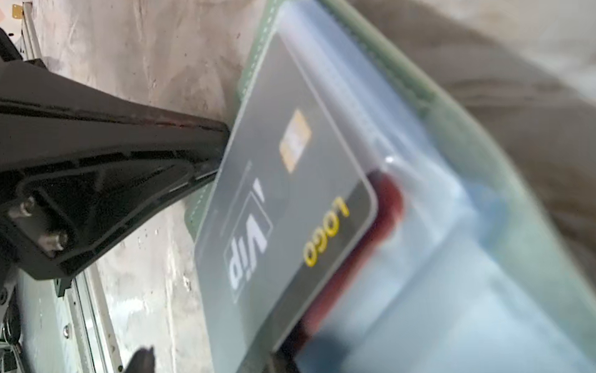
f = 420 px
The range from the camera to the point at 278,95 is 9.7 centimeters.
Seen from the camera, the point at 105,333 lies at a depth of 27.9 centimeters.
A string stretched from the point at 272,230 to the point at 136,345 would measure 17.2 centimeters.
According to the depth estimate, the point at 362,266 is 7.8 centimeters from the camera.
